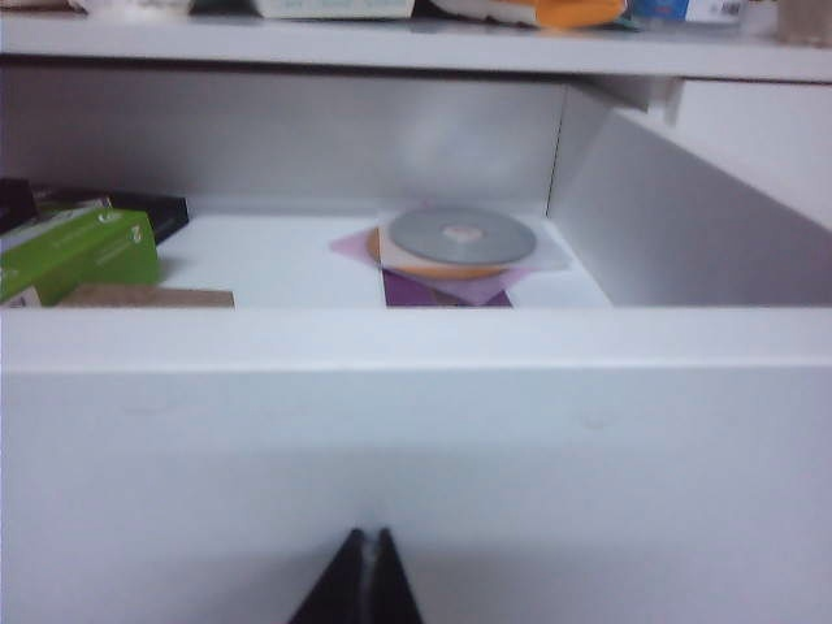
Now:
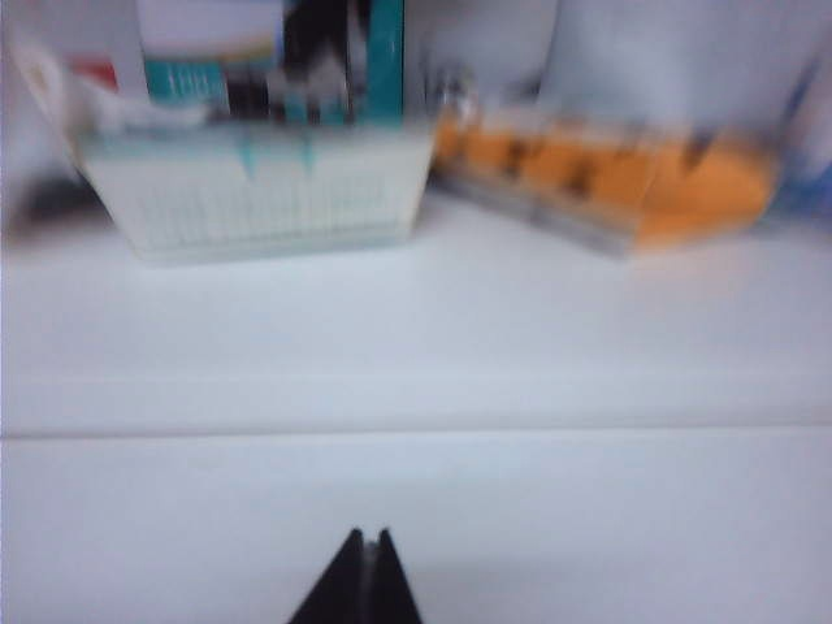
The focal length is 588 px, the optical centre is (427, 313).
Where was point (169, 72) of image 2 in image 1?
out of view
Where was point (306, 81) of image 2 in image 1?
out of view
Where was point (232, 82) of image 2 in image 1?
out of view
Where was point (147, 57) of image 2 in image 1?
out of view
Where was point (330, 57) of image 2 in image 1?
out of view
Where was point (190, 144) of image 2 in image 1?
out of view
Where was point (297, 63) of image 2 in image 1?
out of view
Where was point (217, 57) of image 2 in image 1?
out of view
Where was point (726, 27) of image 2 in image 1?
out of view
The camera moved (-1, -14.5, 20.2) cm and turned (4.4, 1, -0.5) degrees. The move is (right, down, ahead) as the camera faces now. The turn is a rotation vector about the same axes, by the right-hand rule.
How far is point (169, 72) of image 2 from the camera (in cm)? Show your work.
In image 1: out of view, so can't triangulate
Depth by eye ≈ 55.6 cm
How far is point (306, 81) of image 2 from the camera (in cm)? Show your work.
In image 1: out of view, so can't triangulate
Depth by eye ≈ 44.7 cm
